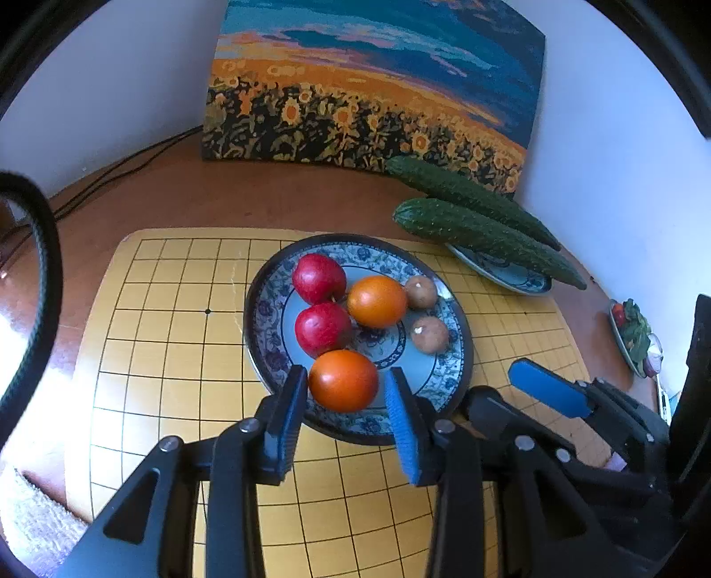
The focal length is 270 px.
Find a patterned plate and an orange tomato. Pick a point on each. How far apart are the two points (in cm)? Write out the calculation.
Patterned plate: pixel (266, 320), depth ≈ 15.3 cm
Orange tomato: pixel (343, 379), depth ≈ 11.3 cm
Gap in the image plane ≈ 5.0 cm
Depth gap = 15.3 − 11.3 = 4.0 cm
Total distance = √(gap in the image plane² + depth gap²) = √(5.0² + 4.0²) = 6.4 cm
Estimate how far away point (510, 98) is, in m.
0.28
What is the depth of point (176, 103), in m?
0.24
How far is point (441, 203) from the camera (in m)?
0.20
